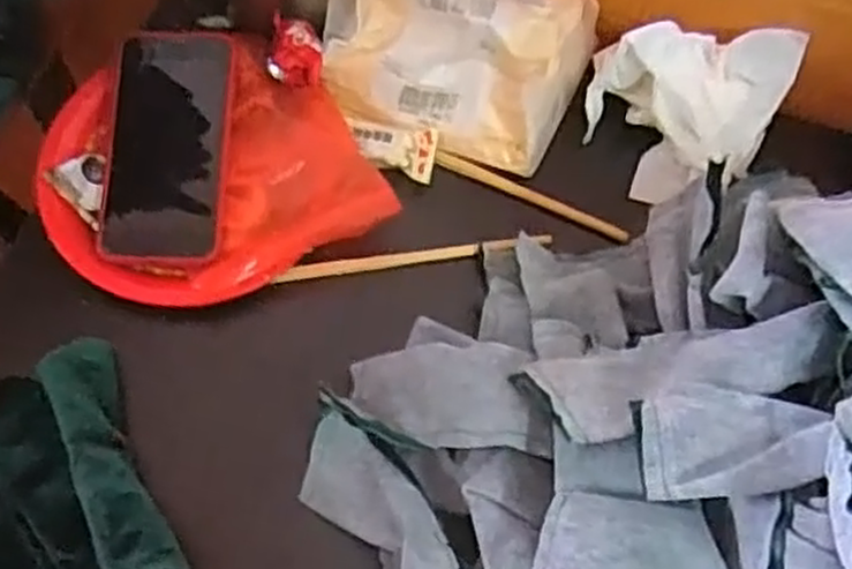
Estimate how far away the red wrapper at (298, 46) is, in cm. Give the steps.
Edges: (293, 18), (293, 86)
Real size ~ 3.8 cm
Size in pixels = 86 - 18 = 68 px
Focal length ~ 890 px
Depth = focal length * real size / size in pixels = 890 * 3.8 / 68 = 49.7 cm
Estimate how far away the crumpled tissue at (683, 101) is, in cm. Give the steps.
Edges: (585, 90), (791, 90)
Real size ~ 11.5 cm
Size in pixels = 791 - 585 = 206 px
Depth = focal length * real size / size in pixels = 890 * 11.5 / 206 = 49.7 cm
